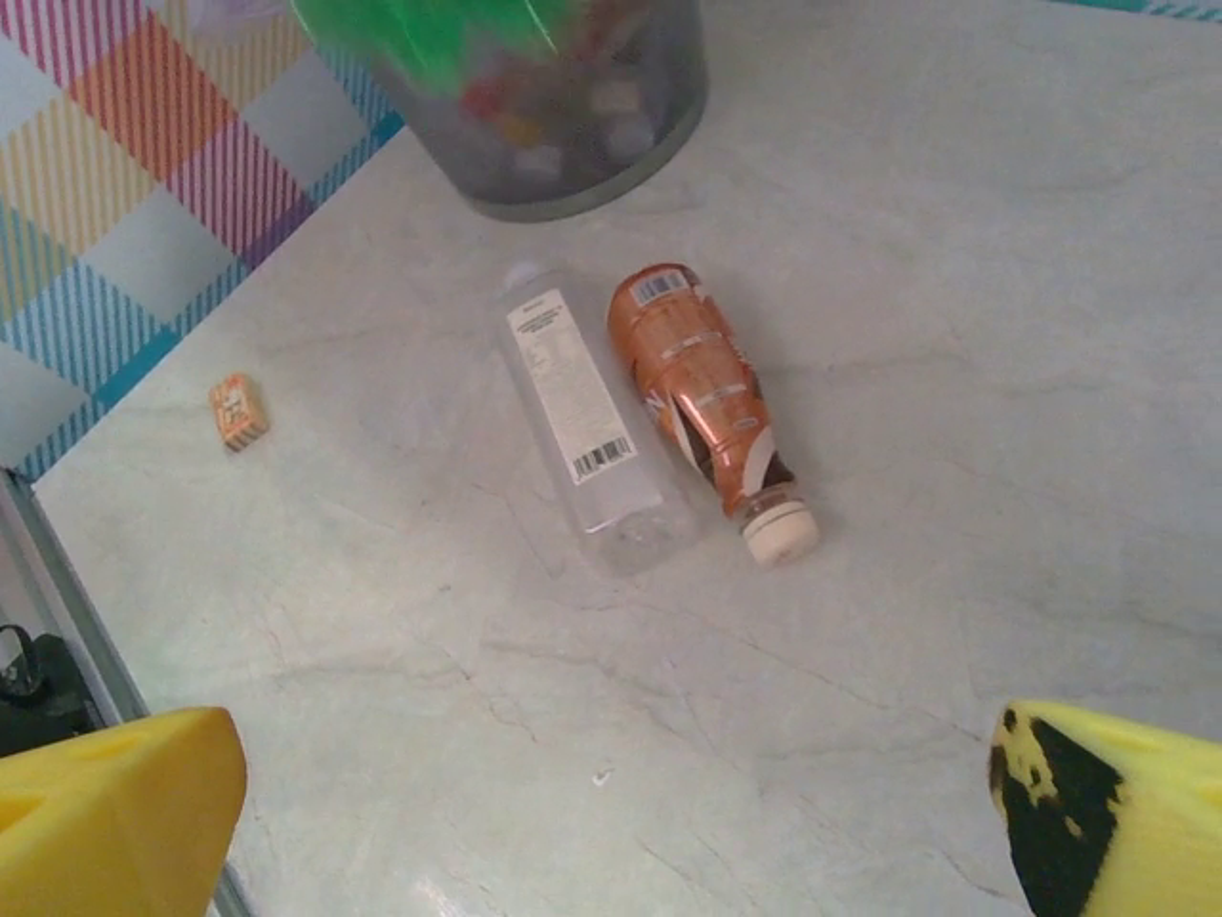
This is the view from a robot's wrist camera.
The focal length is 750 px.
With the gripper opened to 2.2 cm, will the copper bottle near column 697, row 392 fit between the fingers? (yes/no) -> No.
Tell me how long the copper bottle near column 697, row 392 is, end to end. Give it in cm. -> 16.3 cm, roughly.
